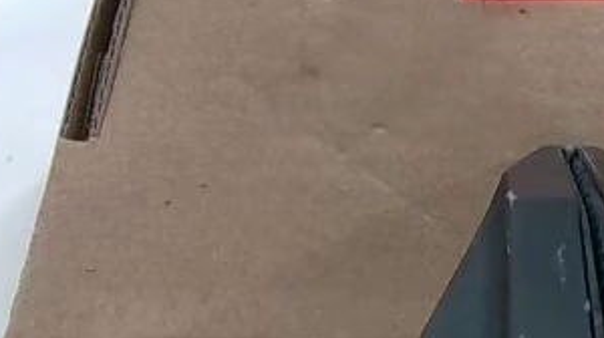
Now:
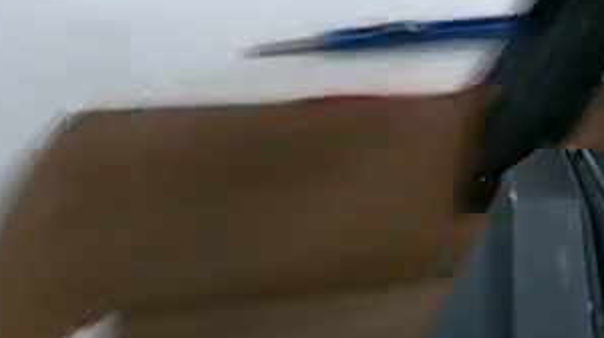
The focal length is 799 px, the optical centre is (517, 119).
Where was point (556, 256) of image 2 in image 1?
on the gripper
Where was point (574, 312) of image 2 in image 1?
on the gripper
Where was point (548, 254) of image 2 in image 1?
on the gripper
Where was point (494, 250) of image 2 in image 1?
on the gripper
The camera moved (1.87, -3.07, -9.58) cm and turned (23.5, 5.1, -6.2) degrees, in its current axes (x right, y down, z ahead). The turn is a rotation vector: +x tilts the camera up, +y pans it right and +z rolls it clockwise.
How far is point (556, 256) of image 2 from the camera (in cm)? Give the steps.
Match in image 1: it moves with the camera, so can't triangulate
Depth: about 6.9 cm
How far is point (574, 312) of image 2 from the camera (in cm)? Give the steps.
Match in image 1: it moves with the camera, so can't triangulate
Depth: about 6.4 cm
